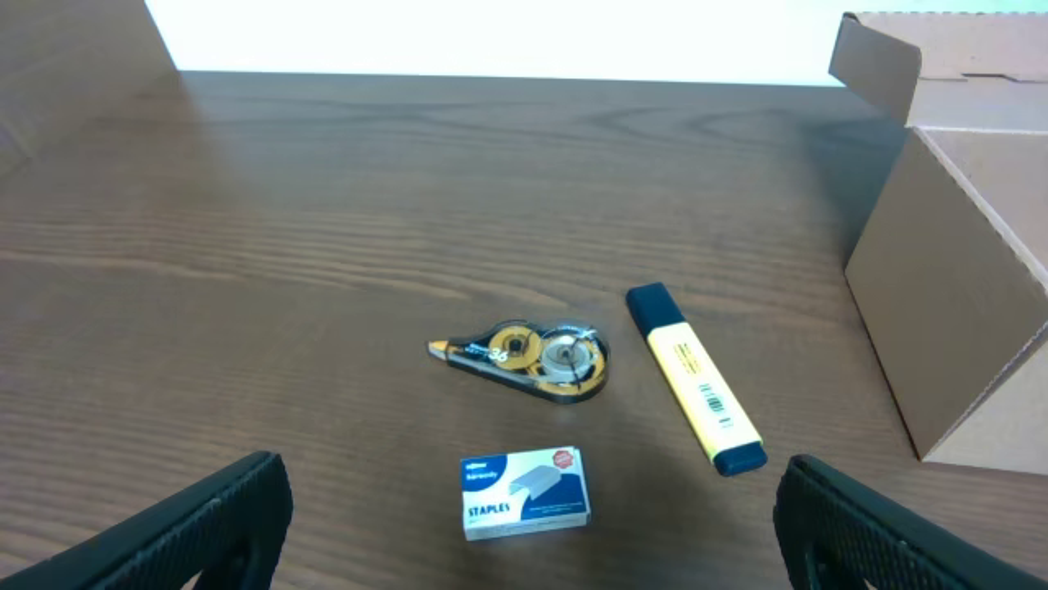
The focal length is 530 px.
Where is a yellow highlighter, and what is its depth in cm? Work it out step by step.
Location: (722, 426)
Endpoints: (674, 390), (715, 366)
Span in pixels = √((715 - 674)² + (390 - 366)²) = 48 px
Actual span ≈ 2.4 cm
Depth = focal length × actual span / span in pixels = 530 × 2.4 / 48 = 26.5 cm
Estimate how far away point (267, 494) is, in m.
0.089
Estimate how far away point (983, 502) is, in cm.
22.8
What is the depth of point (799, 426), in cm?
25.8
